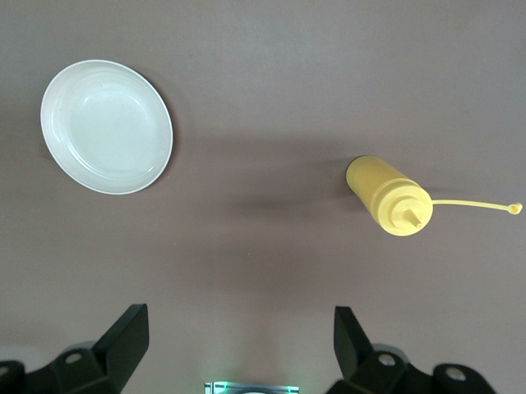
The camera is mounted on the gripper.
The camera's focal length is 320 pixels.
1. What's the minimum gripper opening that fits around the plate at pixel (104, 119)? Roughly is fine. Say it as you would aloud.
two hundred one millimetres
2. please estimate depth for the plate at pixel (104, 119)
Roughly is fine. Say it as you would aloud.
four hundred eighty-six millimetres
